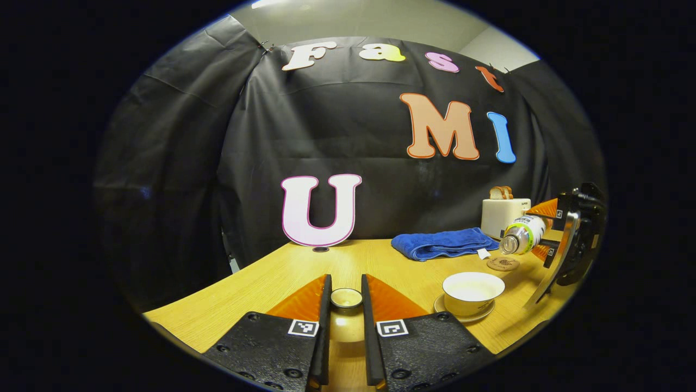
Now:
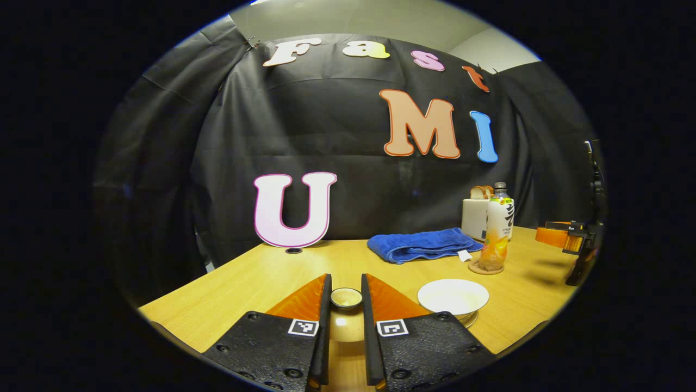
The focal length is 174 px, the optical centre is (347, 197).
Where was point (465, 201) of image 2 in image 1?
[485, 201]
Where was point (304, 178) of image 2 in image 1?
[330, 180]
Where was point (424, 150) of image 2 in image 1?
[445, 152]
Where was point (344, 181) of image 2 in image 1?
[369, 182]
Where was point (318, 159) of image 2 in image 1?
[344, 161]
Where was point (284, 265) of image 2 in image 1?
[312, 263]
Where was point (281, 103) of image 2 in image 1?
[305, 107]
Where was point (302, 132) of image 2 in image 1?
[326, 135]
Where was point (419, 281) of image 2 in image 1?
[441, 276]
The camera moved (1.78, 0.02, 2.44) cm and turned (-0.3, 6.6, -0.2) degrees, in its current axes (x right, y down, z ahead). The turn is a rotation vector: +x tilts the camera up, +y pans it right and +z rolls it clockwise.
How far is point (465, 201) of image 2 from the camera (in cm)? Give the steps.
Match in image 1: (485, 201)
Lens distortion: too large to triangulate
Depth by eye: about 56.3 cm
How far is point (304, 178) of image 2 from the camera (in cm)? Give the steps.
Match in image 1: (330, 180)
Lens distortion: small
With the camera's turn undone = (330, 180) rotated by (0.3, -6.6, 0.2) degrees = (309, 179)
Shift in x = 309 - 304 = 5 px, too small to triangulate
Depth by eye: about 57.7 cm
